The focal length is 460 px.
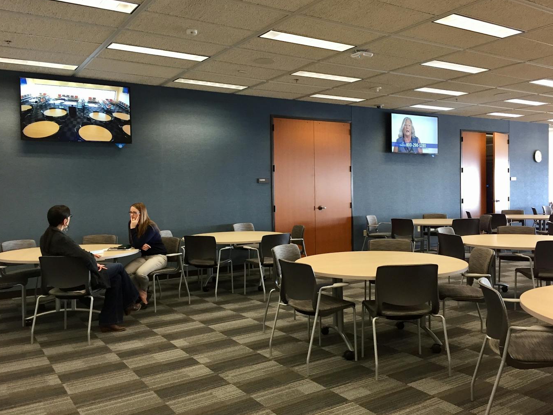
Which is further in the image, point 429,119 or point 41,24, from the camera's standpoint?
point 429,119

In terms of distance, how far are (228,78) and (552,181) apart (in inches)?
515

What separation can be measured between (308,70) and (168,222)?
329 centimetres

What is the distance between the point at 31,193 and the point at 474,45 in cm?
619

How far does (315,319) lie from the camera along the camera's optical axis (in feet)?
11.2

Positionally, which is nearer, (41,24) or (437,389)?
(437,389)

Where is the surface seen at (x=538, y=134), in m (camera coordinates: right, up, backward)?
(7.26, 2.03, -12.49)

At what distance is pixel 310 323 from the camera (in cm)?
483

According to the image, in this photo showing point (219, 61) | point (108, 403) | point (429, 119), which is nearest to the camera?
point (108, 403)

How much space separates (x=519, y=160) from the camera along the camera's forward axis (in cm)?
1209

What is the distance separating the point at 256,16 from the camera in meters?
4.38

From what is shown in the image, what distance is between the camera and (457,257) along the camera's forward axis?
497cm

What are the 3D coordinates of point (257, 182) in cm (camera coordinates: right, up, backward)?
(-34, 45, -832)

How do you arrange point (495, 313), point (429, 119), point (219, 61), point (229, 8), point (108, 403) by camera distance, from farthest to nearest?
1. point (429, 119)
2. point (219, 61)
3. point (229, 8)
4. point (108, 403)
5. point (495, 313)

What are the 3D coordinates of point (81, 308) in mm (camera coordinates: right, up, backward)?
(-2088, -1085, -4912)

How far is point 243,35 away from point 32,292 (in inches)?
181

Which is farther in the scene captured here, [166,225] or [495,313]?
[166,225]

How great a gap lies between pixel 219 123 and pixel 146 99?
129cm

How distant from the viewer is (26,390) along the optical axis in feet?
10.9

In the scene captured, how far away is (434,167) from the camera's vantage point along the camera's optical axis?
10.6 meters

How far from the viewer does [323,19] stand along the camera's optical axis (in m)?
4.49

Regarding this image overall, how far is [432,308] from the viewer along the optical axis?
10.8 feet

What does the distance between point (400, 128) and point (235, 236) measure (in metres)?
5.14
